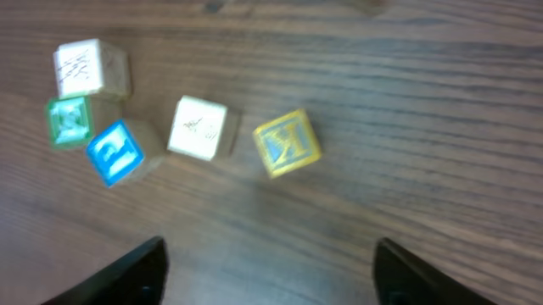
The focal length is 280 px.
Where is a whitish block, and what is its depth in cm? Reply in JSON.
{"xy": [91, 63], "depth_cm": 16.9}
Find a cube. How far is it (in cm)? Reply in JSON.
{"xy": [285, 139], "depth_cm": 15.1}
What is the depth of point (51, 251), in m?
0.22
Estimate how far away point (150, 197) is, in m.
0.20
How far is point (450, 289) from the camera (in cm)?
6.0
